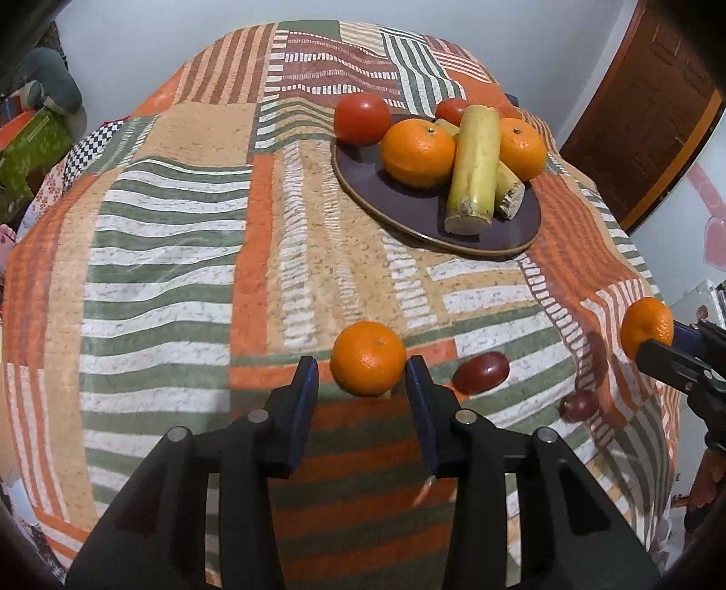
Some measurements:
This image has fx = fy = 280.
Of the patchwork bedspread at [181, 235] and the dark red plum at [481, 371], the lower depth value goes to the dark red plum.
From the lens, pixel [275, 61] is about 27.1 cm away.
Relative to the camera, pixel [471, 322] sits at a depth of 14.9 cm.
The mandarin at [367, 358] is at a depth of 11.2 cm.
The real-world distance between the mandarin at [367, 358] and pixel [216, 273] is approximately 10.4 cm.
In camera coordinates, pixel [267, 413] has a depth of 7.7 cm.
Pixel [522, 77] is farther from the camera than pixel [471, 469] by 102.7 cm.
